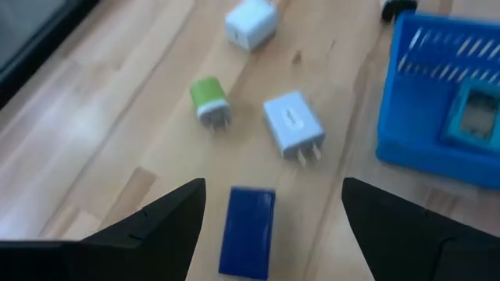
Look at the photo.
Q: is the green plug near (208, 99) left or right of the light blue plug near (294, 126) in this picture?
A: left
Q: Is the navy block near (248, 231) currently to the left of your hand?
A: yes
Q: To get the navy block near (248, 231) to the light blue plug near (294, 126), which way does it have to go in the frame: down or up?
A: up
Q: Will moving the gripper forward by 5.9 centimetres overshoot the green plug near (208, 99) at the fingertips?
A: no
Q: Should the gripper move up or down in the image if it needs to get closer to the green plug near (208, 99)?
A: up
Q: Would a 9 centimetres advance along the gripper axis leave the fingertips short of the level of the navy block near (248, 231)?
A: no
